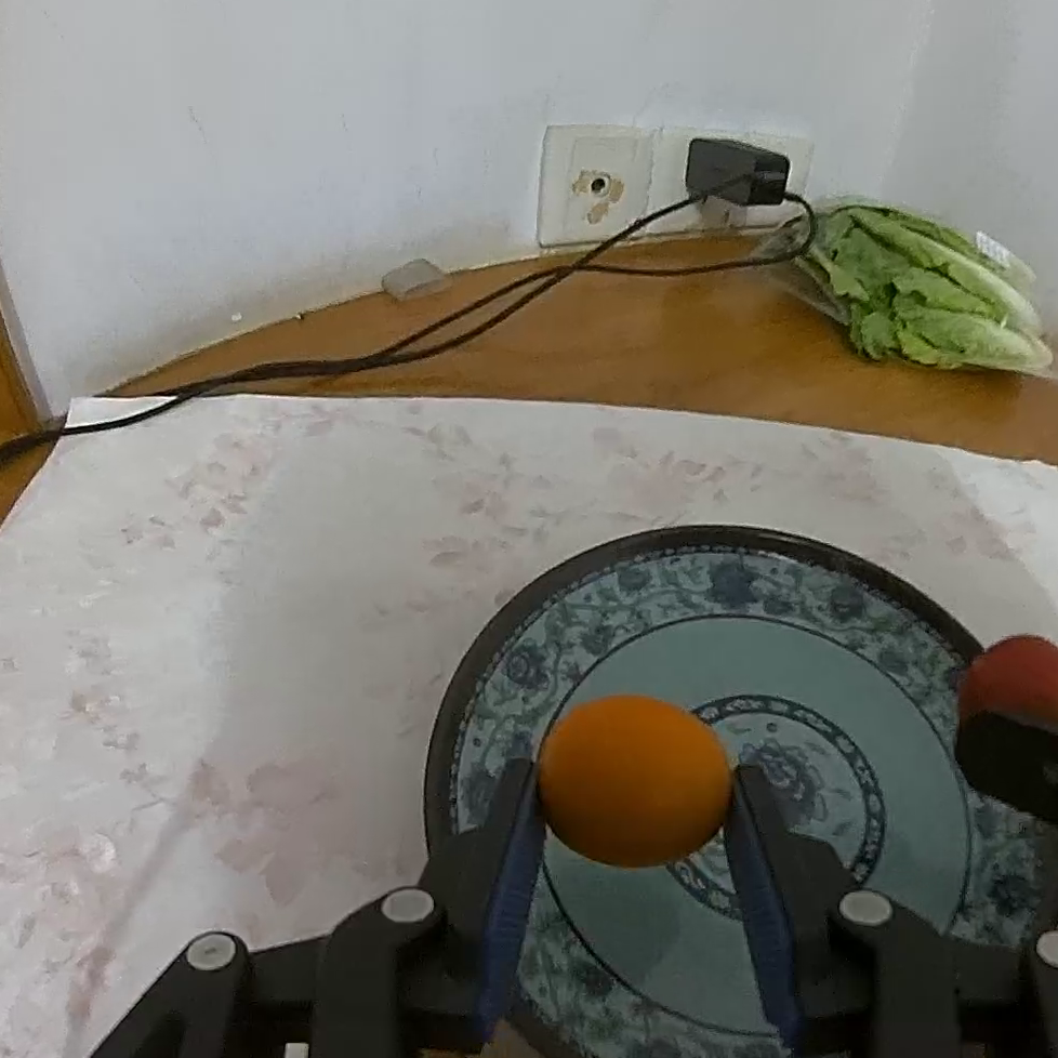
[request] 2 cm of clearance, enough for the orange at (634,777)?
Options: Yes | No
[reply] No
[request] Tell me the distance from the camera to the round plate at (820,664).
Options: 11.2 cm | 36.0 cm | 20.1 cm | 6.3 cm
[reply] 20.1 cm
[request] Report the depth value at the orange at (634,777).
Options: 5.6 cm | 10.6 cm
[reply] 10.6 cm
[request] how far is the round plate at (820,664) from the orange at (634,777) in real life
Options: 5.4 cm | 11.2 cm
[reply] 11.2 cm
